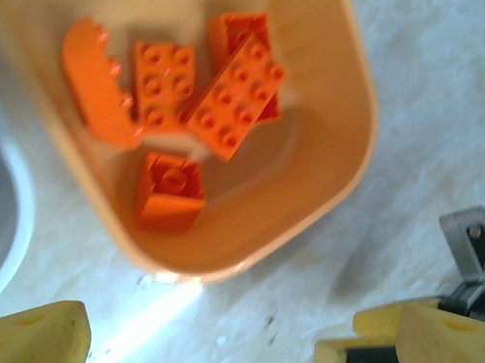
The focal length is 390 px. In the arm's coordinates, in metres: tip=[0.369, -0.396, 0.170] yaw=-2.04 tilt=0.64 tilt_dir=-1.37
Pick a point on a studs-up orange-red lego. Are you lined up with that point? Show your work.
Studs-up orange-red lego: at (164, 66)
Where the gripper would land if lowered straight down: (146, 247)
Error right in the picture ≈ 0.021 m
Error up in the picture ≈ 0.087 m
Picture right, in the arm's axes = (cos(yaw), sin(yaw)) = (cos(-2.04), sin(-2.04)) = (-0.452, -0.892)
Picture up, in the arm's axes = (-sin(yaw), cos(yaw)) = (0.892, -0.452)
Move = error right · picture right + error up · picture up = 0.021 · (-0.452, -0.892) + 0.087 · (0.892, -0.452) = (0.068, -0.058) m
New position = tip + move = (0.369, -0.396) + (0.068, -0.058) = (0.437, -0.454) m
Distance to move = √(0.068² + (-0.058)²) = 0.089 m
Lined up (within 0.02 m)? 0.089 ≥ 0.02, so no
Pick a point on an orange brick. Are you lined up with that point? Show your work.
Orange brick: at (103, 103)
Where the gripper would land if lowered straight down: (146, 247)
Error right in the picture ≈ -0.012 m
Error up in the picture ≈ 0.065 m
Picture right, in the arm's axes = (cos(yaw), sin(yaw)) = (cos(-2.04), sin(-2.04)) = (-0.452, -0.892)
Picture up, in the arm's axes = (-sin(yaw), cos(yaw)) = (0.892, -0.452)
Move = error right · picture right + error up · picture up = -0.012 · (-0.452, -0.892) + 0.065 · (0.892, -0.452) = (0.063, -0.019) m
New position = tip + move = (0.369, -0.396) + (0.063, -0.019) = (0.432, -0.415) m
Distance to move = √(0.063² + (-0.019)²) = 0.066 m
Lined up (within 0.02 m)? 0.066 ≥ 0.02, so no
